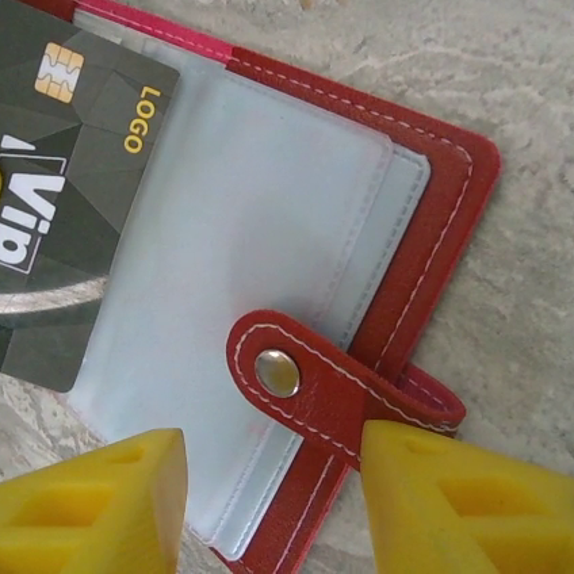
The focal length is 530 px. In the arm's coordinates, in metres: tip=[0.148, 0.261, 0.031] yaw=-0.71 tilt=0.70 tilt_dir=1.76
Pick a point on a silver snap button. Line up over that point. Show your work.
Silver snap button: pixel (276, 372)
Going straight down, the gripper lands at: (291, 439)
Error right in the image ≈ -0.002 m
Error up in the image ≈ 0.013 m
Image right, in the arm's axes = (cos(yaw), sin(yaw)) = (cos(-0.71), sin(-0.71)) = (0.758, -0.652)
Image up, in the arm's axes = (-sin(yaw), cos(yaw)) = (0.652, 0.758)
Move = error right × image right + error up × image up = -0.002 × (0.758, -0.652) + 0.013 × (0.652, 0.758) = (0.007, 0.011) m
New position = tip + move = (0.148, 0.261) + (0.007, 0.011) = (0.155, 0.272) m
Distance to move = √(0.007² + 0.011²) = 0.013 m
Lined up to begin with (within 0.02 m)? 0.013 < 0.02, so yes
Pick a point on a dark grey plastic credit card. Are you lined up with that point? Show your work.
Dark grey plastic credit card: pixel (57, 195)
Going straight down, the gripper lands at: (291, 439)
Error right in the image ≈ -0.057 m
Error up in the image ≈ 0.048 m
Image right, in the arm's axes = (cos(yaw), sin(yaw)) = (cos(-0.71), sin(-0.71)) = (0.758, -0.652)
Image up, in the arm's axes = (-sin(yaw), cos(yaw)) = (0.652, 0.758)
Move = error right × image right + error up × image up = -0.057 × (0.758, -0.652) + 0.048 × (0.652, 0.758) = (-0.012, 0.074) m
New position = tip + move = (0.148, 0.261) + (-0.012, 0.074) = (0.136, 0.335) m
Distance to move = √((-0.012)² + 0.074²) = 0.075 m
Lined up (within 0.02 m)? 0.075 ≥ 0.02, so no
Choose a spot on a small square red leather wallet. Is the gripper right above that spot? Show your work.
Small square red leather wallet: pixel (429, 236)
Going straight down, the gripper lands at: (291, 439)
Error right in the image ≈ 0.023 m
Error up in the image ≈ 0.037 m
Image right, in the arm's axes = (cos(yaw), sin(yaw)) = (cos(-0.71), sin(-0.71)) = (0.758, -0.652)
Image up, in the arm's axes = (-sin(yaw), cos(yaw)) = (0.652, 0.758)
Move = error right × image right + error up × image up = 0.023 × (0.758, -0.652) + 0.037 × (0.652, 0.758) = (0.042, 0.013) m
New position = tip + move = (0.148, 0.261) + (0.042, 0.013) = (0.190, 0.274) m
Distance to move = √(0.042² + 0.013²) = 0.044 m
Lined up (within 0.02 m)? 0.044 ≥ 0.02, so no
